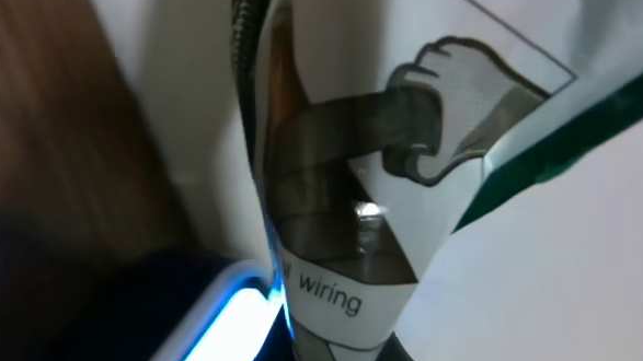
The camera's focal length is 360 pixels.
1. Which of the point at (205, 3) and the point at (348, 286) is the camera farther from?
point at (205, 3)
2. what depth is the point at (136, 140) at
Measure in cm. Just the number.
22.1
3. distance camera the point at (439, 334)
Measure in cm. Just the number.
23.9
